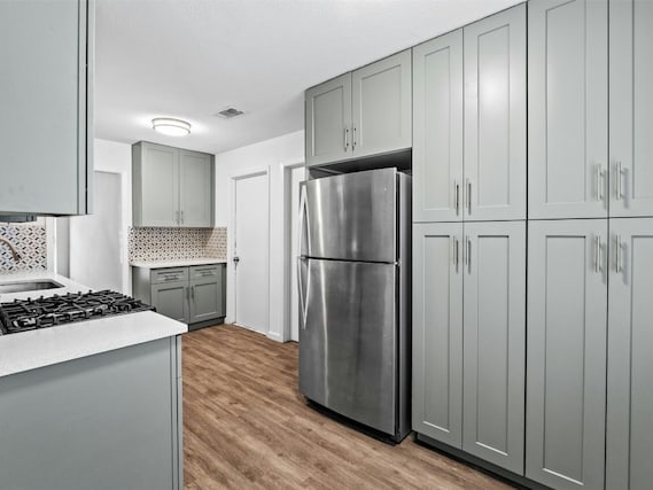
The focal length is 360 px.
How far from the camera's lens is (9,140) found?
1.04 m

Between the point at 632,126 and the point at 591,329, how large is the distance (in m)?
0.87

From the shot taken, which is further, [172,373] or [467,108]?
[467,108]

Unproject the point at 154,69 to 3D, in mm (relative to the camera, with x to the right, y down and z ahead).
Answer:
(-1161, -1186, 2479)

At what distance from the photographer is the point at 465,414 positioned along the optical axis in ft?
6.34

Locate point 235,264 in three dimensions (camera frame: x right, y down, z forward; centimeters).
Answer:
(-122, 26, 491)

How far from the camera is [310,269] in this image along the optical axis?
8.21 ft

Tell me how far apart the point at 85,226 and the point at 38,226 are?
0.54 metres

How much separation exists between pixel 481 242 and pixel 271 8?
1589 millimetres

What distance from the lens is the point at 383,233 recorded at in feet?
6.90

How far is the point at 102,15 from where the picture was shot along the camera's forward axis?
6.13ft

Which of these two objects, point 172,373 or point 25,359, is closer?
point 25,359

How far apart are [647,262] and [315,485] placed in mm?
1809

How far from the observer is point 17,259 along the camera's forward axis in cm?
370

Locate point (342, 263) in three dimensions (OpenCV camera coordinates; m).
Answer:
(0.10, 0.12, 2.31)

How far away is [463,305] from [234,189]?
3.69m

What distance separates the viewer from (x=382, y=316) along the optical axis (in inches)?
84.1

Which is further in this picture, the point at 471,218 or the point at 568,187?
the point at 471,218

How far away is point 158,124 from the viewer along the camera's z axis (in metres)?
3.54

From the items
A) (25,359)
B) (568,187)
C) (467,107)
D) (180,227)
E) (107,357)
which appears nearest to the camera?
(25,359)

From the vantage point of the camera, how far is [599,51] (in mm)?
1503

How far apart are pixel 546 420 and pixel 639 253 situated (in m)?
0.87

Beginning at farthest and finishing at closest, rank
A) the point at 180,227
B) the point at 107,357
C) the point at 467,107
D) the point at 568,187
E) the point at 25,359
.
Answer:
1. the point at 180,227
2. the point at 467,107
3. the point at 568,187
4. the point at 107,357
5. the point at 25,359
